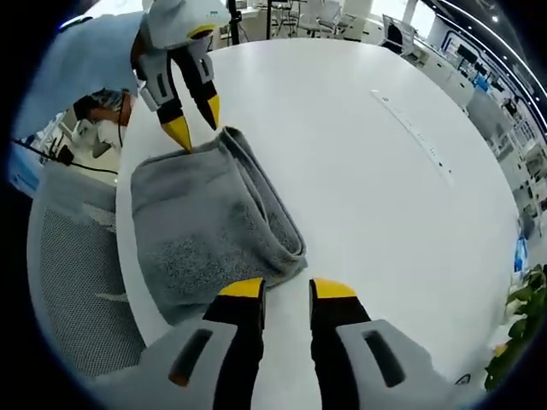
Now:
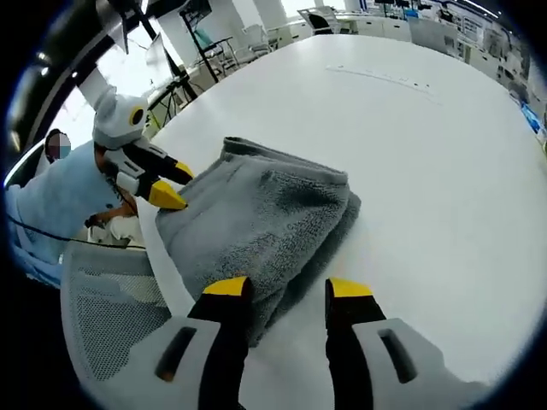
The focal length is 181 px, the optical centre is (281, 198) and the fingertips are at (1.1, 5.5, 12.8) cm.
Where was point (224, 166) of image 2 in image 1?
[214, 155]
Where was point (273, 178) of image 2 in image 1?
[243, 218]
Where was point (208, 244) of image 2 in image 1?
[169, 238]
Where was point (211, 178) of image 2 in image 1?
[197, 161]
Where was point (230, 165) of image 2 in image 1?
[219, 160]
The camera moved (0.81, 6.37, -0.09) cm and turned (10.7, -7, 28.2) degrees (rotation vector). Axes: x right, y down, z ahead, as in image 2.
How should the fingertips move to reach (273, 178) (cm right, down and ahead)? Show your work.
Match in image 1: (243, 218)
Lens distortion: small
Corrected for the turn = (243, 218) rotated by (-10.7, 7, -28.2) degrees = (286, 262)
Shift in y = 262 − 178 = 84 px
Pixels from centre = 262 − 198 = 64 px
Depth = (focal length × move down − pixels from centre × move ahead) ÷ shift = (181 × 6.37 − 64 × (-0.09)) ÷ 84 = (1152.97 − (-5.76)) ÷ 84 = 1158.73 ÷ 84 = 13.8 cm
Right of the camera = (x − centre x) × depth ÷ focal length = (273 − 281) × 13.8 ÷ 181 = -0.6 cm
Down from the camera = (y − centre y) × depth ÷ focal length = (178 − 198) × 13.8 ÷ 181 = -1.5 cm
Offset = (right, down, depth) − fingertips = (-0.6, -1.5, 13.8) − (1.1, 5.5, 12.8) = (-1.7, -7.0, 1.0) cm
Between the fingers? no
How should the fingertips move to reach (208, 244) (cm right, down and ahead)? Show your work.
Match in image 1: (169, 238)
Lens distortion: too large to triangulate
Depth ≈ 14.6 cm
Right of the camera ≈ -6.4 cm
Down from the camera ≈ 4.0 cm
Offset = (right, down, depth) − fingertips = (-6.4, 4.0, 14.6) − (1.1, 5.5, 12.8) = (-7.5, -1.5, 1.8) cm
Between the fingers? no
